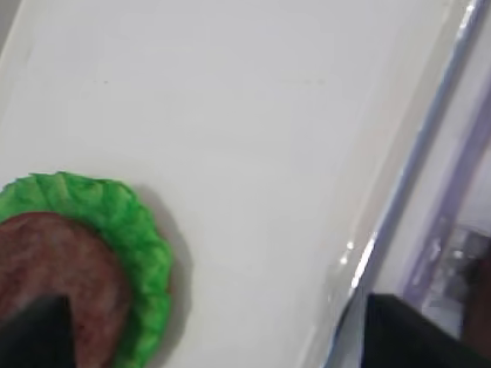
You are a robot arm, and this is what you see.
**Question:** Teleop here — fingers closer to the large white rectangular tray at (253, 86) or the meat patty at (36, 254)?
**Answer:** The meat patty

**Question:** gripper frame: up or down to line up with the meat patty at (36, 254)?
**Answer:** Down

